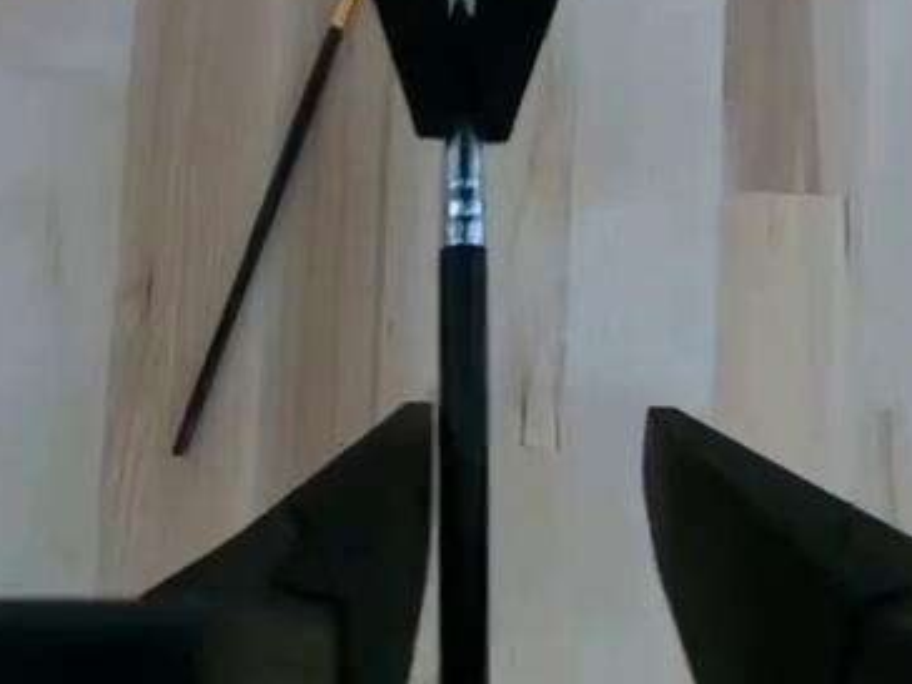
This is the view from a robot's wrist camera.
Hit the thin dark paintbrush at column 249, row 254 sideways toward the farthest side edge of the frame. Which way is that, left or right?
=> right
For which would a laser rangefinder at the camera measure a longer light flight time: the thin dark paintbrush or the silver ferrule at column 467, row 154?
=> the thin dark paintbrush
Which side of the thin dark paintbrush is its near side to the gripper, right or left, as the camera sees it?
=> right
